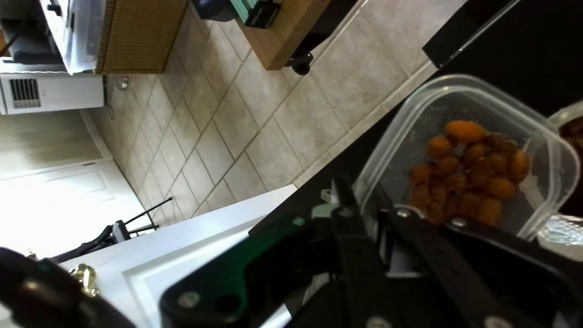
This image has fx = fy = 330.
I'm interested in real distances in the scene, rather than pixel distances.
point column 174, row 306 to point column 149, row 208 straight line: 347.1 centimetres
depth of point column 336, row 300: 8.6 centimetres
distance from camera to point column 223, row 18: 52.8 centimetres
